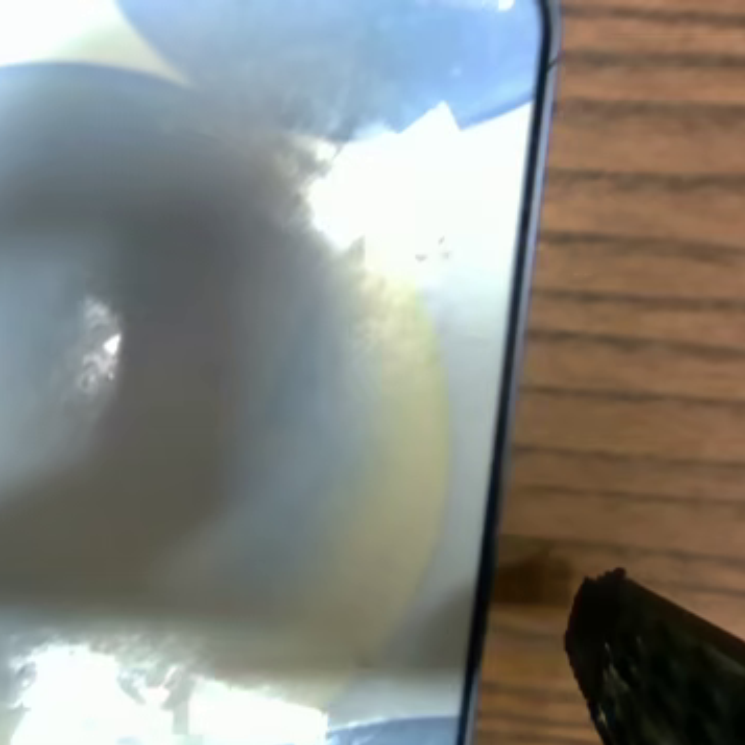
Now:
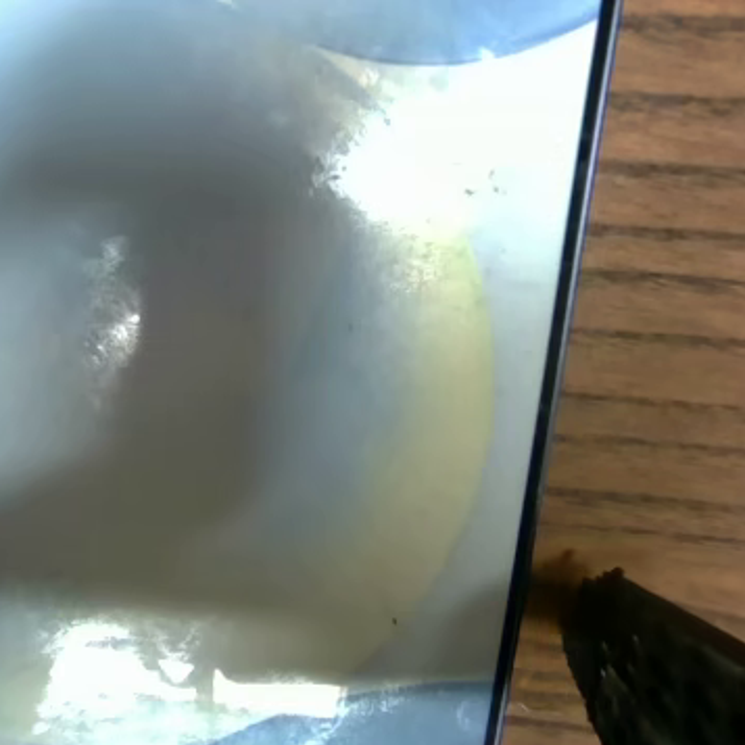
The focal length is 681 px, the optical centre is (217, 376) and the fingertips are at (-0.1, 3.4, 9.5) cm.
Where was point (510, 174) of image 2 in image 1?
[457, 241]
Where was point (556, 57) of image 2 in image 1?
[489, 135]
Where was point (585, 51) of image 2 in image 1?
[521, 131]
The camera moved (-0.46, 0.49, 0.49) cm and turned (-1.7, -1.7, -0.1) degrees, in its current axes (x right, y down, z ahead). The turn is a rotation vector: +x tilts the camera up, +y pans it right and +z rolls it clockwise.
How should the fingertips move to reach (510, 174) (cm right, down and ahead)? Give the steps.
In image 1: (457, 241)
Lens distortion: small
Without the rotation = (457, 241) rotated by (1.7, 1.7, 0.1) degrees = (482, 219)
Shift in y = 219 - 174 = 45 px
Pixels from centre = 219 - 376 = -157 px
Depth = (focal length × move down - pixels from centre × move ahead) / shift = (681 × 0.49 - (-157) × 0.49) / 45 = (333.69 - (-76.93)) / 45 = 410.62 / 45 = 9.1 cm
Right of the camera = (x - centre x) × depth / focal length = (510 - 217) × 9.1 / 681 = 3.9 cm
Down from the camera = (y - centre y) × depth / focal length = (174 - 376) × 9.1 / 681 = -2.7 cm
Offset = (right, down, depth) - fingertips = (3.9, -2.7, 9.1) - (-0.1, 3.4, 9.5) = (4.0, -6.1, -0.4) cm
Between the fingers? no
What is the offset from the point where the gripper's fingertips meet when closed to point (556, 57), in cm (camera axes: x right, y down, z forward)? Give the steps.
In image 1: (489, 135)
Lens distortion: small
Without the rotation = (489, 135) rotated by (1.7, 1.7, 0.1) degrees = (516, 109)
Shift in y = 109 - 57 = 52 px
Pixels from centre = 109 - 376 = -267 px
Depth = (focal length × move down - pixels from centre × move ahead) / shift = (681 × 0.49 - (-267) × 0.49) / 52 = (333.69 - (-130.83)) / 52 = 464.52 / 52 = 8.9 cm
Right of the camera = (x - centre x) × depth / focal length = (556 - 217) × 8.9 / 681 = 4.4 cm
Down from the camera = (y - centre y) × depth / focal length = (57 - 376) × 8.9 / 681 = -4.2 cm
Offset = (right, down, depth) - fingertips = (4.4, -4.2, 8.9) - (-0.1, 3.4, 9.5) = (4.5, -7.6, -0.6) cm
Between the fingers? no
